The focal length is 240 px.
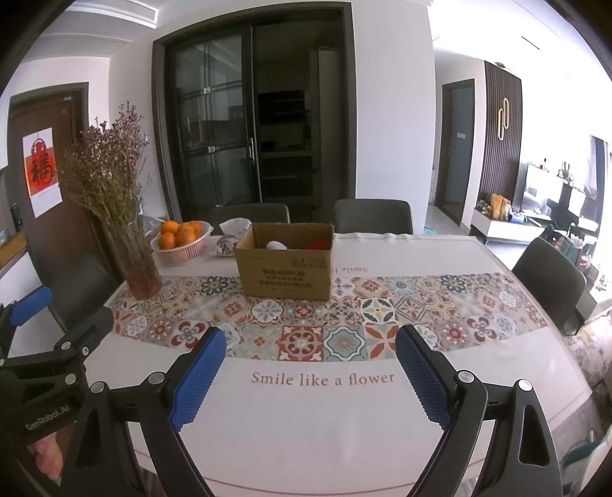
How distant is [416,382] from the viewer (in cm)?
8.7

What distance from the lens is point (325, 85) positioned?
4.657 ft

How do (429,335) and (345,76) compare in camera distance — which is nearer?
(429,335)

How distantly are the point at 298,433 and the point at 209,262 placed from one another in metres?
0.646

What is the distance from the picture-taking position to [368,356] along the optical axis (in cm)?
45.0

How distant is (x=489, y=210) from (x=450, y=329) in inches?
99.31

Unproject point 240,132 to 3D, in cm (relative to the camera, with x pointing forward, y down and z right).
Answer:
(153.8, -99.3, -52.8)

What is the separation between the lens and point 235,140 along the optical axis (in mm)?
1574

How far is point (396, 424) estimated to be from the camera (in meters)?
0.316

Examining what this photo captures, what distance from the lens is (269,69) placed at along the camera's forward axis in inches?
54.73

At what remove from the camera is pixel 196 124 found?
4.882 ft

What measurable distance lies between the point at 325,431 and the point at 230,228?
705mm

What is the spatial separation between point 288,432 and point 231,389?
141 millimetres

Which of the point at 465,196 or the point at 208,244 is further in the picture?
the point at 465,196

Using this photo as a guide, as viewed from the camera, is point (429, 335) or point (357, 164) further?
point (357, 164)

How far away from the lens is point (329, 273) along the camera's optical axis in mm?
549

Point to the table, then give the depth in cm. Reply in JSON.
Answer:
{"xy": [345, 427], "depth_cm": 32.4}

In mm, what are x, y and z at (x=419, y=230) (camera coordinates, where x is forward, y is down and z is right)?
(1805, -275, 918)
